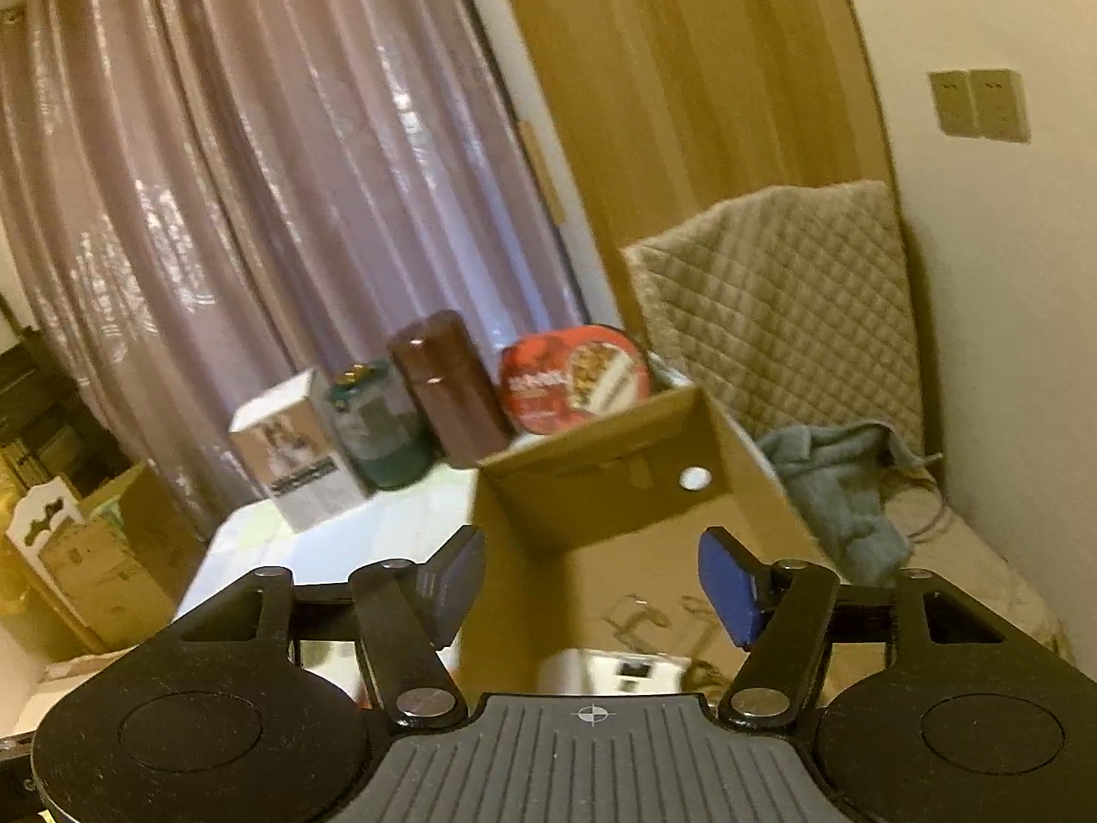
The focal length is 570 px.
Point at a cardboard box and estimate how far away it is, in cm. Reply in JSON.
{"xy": [591, 522], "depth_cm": 53.6}
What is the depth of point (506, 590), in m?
0.439
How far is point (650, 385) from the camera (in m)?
0.693
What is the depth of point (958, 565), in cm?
69.6
